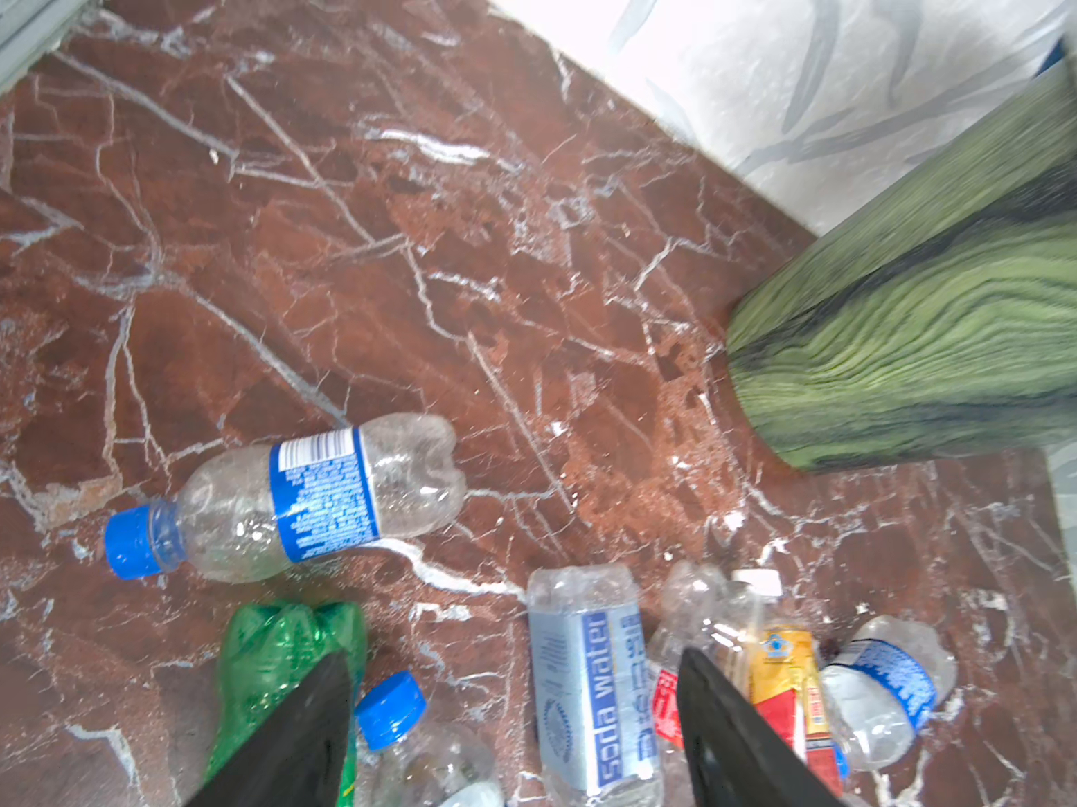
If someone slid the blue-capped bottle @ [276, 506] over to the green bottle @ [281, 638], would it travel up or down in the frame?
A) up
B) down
B) down
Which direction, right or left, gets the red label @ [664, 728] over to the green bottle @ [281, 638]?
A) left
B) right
A) left
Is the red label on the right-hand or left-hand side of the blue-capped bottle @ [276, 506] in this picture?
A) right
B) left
A) right
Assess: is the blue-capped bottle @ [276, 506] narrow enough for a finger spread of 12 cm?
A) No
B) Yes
B) Yes
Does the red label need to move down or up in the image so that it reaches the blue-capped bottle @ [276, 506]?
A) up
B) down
A) up
